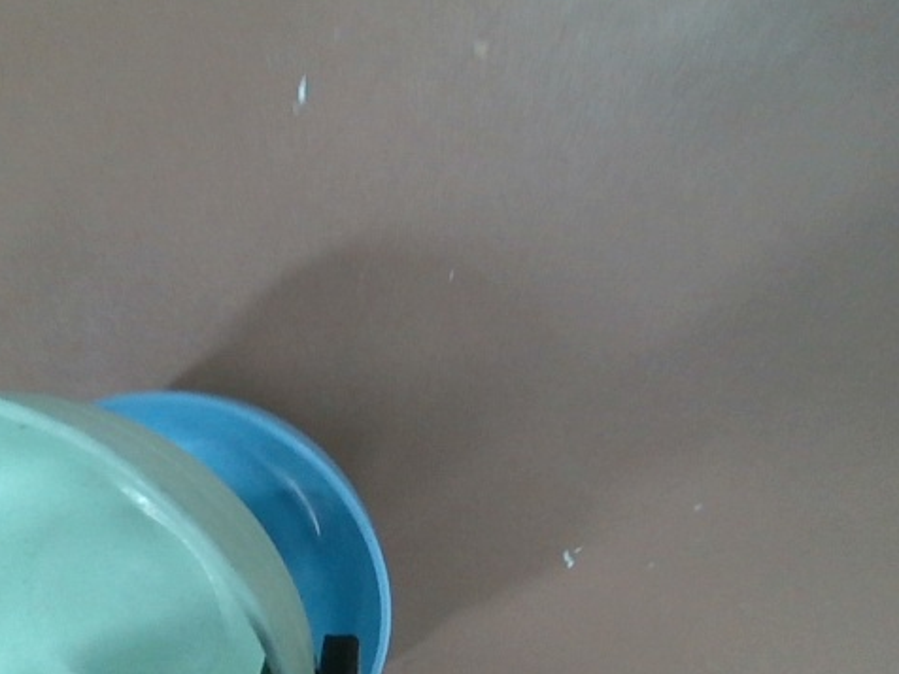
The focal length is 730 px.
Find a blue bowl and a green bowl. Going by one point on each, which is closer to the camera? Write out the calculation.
Blue bowl: at (301, 495), depth ≈ 22.9 cm
Green bowl: at (2, 580), depth ≈ 17.7 cm
Compare the depths: 17.7 < 22.9
Closer to the camera: green bowl
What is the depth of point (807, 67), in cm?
21.5
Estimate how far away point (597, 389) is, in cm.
24.2
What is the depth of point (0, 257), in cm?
25.4
